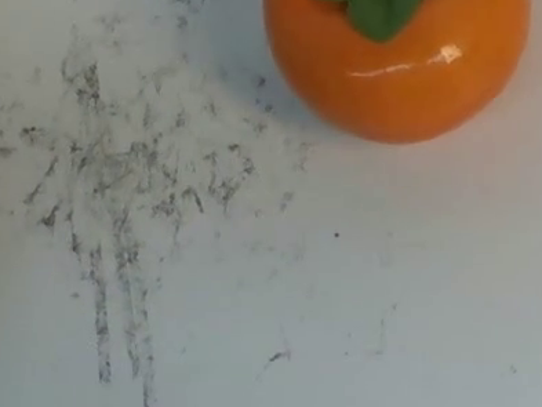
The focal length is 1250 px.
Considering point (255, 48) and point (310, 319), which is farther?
point (255, 48)

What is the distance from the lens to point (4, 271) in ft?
1.434

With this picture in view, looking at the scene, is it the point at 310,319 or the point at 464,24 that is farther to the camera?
the point at 310,319

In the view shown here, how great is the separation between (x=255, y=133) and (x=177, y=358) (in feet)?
0.266

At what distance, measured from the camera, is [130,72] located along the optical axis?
1.485 feet

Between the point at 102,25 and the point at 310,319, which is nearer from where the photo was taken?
the point at 310,319

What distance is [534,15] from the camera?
1.355 feet

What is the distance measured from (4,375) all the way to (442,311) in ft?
0.484

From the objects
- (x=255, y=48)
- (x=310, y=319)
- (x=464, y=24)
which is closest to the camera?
(x=464, y=24)

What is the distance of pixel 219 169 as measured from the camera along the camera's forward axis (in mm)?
427

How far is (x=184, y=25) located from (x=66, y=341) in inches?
4.70

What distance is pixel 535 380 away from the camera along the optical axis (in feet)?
1.204

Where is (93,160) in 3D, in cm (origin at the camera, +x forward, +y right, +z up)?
(44.3, -6.1, 1.4)

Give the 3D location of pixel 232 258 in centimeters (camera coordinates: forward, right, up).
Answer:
(41.3, -1.3, -1.8)

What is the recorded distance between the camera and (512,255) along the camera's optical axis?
1.260 ft

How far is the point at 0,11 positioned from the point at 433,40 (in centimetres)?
19.0

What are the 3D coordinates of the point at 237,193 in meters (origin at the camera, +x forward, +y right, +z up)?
(0.421, -0.011, 0.003)

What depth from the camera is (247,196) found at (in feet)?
1.377

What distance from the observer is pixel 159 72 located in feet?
1.473

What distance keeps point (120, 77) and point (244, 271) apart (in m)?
0.090

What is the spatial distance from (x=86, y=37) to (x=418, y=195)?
0.462 feet

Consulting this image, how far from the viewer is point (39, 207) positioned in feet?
1.453

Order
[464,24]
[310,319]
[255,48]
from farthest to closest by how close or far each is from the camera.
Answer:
[255,48] → [310,319] → [464,24]
